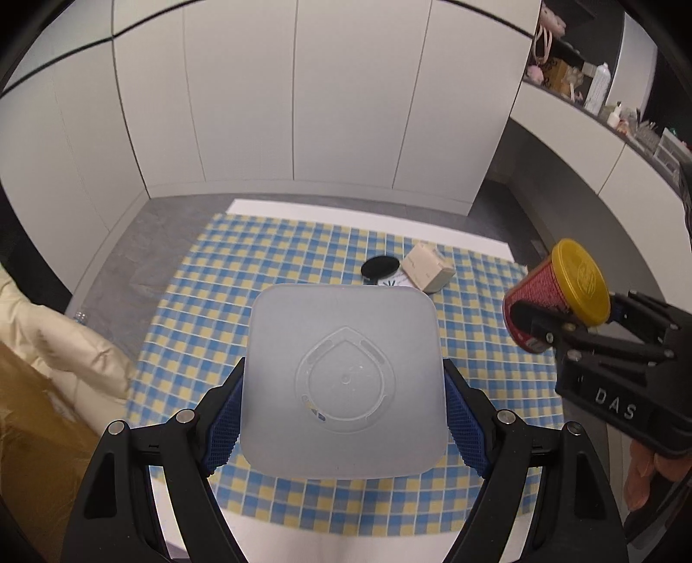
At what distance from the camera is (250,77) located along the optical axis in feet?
2.415

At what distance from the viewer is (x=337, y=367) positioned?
9.4cm

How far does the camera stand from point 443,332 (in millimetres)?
328

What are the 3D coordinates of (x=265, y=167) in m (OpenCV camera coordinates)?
(-0.367, -0.583, 1.104)

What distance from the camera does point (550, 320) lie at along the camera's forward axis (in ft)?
0.360

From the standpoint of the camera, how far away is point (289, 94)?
816 mm

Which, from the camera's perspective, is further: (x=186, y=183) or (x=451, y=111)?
(x=186, y=183)

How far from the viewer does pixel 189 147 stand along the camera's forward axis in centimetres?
97.2

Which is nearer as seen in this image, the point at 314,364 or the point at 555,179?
the point at 314,364

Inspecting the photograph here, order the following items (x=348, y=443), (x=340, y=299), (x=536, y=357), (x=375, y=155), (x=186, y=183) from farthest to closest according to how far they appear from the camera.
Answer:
(x=186, y=183) → (x=375, y=155) → (x=536, y=357) → (x=340, y=299) → (x=348, y=443)

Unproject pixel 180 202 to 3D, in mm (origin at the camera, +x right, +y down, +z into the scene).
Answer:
(-869, -479, 1159)

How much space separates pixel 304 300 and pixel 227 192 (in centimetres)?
135.2

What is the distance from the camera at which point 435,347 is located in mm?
103

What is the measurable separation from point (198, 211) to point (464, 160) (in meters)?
1.282

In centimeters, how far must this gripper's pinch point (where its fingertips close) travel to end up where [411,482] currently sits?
19.8

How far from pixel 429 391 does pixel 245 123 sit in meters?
1.203

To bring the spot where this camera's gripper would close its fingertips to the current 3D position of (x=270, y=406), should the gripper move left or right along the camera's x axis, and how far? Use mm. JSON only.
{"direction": "left", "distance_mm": 26}

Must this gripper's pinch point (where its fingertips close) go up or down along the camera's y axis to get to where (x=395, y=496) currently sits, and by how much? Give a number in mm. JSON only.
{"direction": "down", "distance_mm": 172}

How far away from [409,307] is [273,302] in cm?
5.6

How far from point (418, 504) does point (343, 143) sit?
46.28 inches

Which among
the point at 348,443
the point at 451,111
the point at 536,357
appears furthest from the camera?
the point at 451,111

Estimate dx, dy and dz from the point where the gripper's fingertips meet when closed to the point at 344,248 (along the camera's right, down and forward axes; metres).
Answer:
(0.002, -0.101, 0.269)

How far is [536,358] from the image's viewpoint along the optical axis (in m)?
0.311

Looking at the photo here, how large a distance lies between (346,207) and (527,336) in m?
1.150

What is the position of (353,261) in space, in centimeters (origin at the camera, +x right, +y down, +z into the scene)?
(1.4, -4.5, 38.5)

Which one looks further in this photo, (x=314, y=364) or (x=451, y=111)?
(x=451, y=111)

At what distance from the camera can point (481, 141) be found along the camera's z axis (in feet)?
3.016
